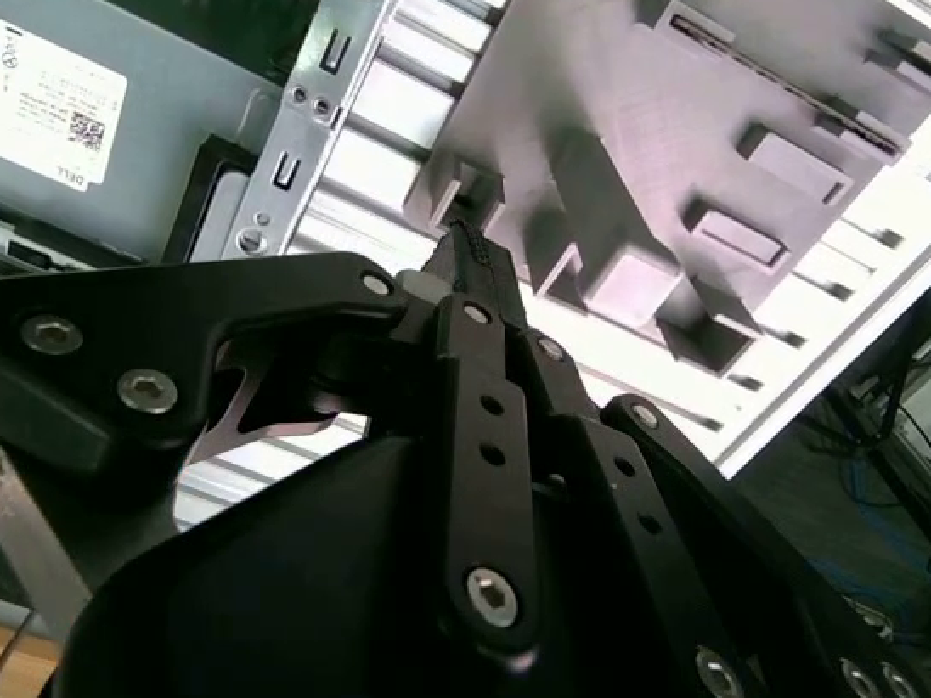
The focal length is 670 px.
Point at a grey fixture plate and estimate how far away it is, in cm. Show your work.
Position in the image: (571, 60)
Opposite edges: (499, 25), (843, 206)
Size in pixels = √((843 − 499)² + (206 − 25)²) = 389 px
True size ≈ 20.6 cm
Depth = focal length × true size ÷ size in pixels = 670 × 20.6 ÷ 389 = 35.5 cm
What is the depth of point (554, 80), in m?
0.339
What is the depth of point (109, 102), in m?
0.201
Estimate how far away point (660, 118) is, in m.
0.345
